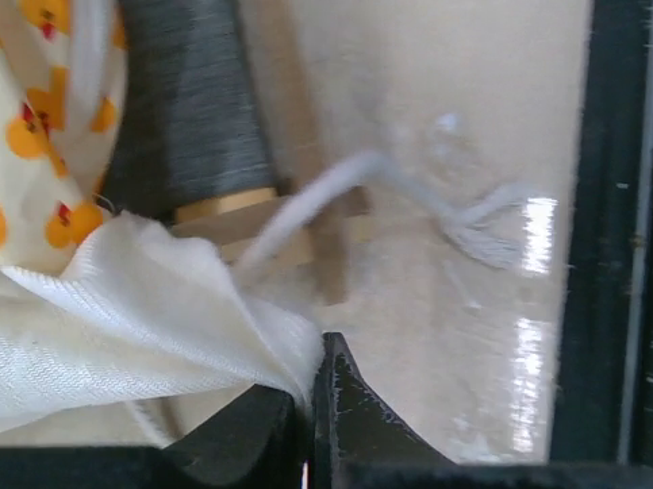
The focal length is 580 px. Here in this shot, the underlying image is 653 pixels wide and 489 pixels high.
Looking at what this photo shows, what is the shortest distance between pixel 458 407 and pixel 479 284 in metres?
0.054

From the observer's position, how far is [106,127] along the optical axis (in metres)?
0.157

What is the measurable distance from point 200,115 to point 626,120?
0.658ft

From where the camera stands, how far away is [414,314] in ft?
0.828

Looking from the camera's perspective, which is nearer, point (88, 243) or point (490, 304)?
point (88, 243)

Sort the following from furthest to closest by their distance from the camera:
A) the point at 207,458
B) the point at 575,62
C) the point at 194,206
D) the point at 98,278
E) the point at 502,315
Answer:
the point at 575,62 > the point at 502,315 > the point at 194,206 > the point at 98,278 > the point at 207,458

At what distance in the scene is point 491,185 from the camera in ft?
0.860

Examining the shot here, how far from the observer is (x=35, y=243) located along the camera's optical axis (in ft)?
0.438

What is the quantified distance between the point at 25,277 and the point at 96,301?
0.059 ft

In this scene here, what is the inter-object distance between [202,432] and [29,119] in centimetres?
8.5

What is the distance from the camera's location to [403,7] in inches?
10.98

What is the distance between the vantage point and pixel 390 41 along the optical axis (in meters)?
0.276

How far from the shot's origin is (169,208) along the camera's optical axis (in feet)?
0.595

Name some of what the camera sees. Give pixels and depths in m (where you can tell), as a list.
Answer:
- white ruffle (38,338): 0.137 m
- loose cord (322,189)

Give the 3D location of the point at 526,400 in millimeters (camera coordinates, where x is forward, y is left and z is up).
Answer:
(245, -86, -67)

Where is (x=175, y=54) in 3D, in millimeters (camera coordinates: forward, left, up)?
(189, 49, 61)

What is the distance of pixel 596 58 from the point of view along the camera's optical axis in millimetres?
273

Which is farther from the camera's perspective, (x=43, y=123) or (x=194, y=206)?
(x=194, y=206)
